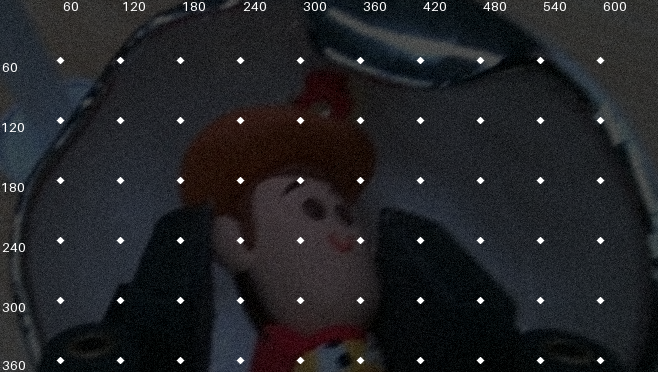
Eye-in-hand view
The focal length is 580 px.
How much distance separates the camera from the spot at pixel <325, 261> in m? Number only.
0.088
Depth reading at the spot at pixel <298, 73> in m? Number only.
0.155
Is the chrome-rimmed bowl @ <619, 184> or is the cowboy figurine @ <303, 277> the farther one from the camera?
chrome-rimmed bowl
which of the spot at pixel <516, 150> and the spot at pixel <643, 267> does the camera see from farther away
spot at pixel <516, 150>
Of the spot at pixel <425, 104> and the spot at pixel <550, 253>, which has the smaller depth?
spot at pixel <550, 253>
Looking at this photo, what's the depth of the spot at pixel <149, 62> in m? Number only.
0.139
